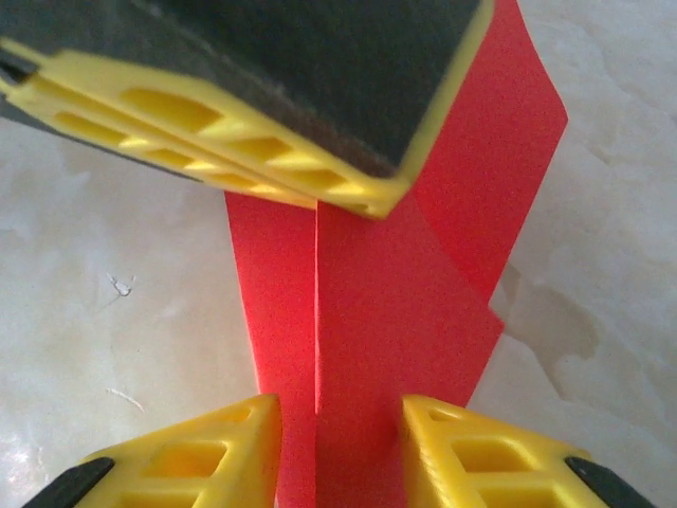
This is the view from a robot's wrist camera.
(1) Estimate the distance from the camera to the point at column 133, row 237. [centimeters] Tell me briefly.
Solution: It's roughly 13.2 cm from the lens.
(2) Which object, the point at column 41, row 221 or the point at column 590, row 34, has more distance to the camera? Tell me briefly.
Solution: I think the point at column 590, row 34.
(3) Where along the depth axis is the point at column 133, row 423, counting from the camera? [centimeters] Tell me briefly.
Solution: Around 10.9 cm.
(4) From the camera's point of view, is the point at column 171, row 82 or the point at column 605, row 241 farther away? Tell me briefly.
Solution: The point at column 605, row 241, by depth.
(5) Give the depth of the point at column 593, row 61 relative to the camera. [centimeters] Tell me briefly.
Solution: It's roughly 18.5 cm from the lens.
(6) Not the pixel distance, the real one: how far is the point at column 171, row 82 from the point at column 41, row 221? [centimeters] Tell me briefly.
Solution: Roughly 12.5 cm.
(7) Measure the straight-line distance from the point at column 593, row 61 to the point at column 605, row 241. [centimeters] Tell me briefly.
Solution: Roughly 9.4 cm in a straight line.
